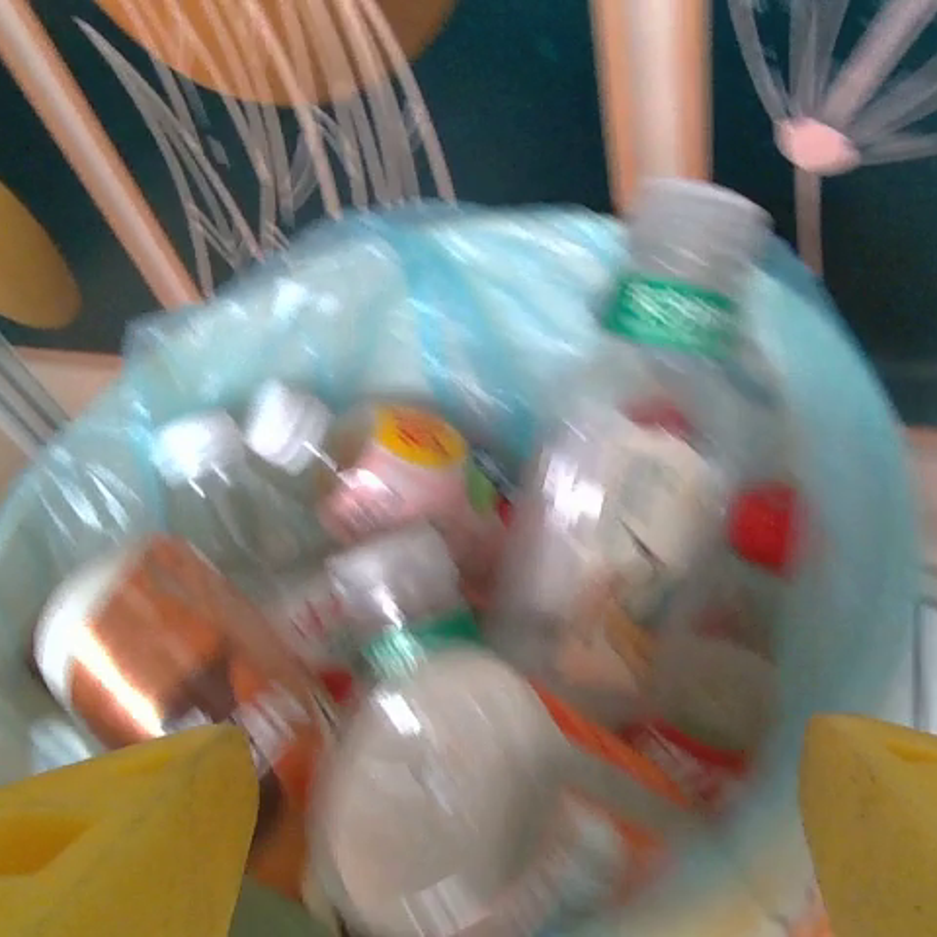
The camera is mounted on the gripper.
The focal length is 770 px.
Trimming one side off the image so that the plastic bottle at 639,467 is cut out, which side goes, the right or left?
right

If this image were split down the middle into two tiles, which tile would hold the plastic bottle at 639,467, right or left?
right

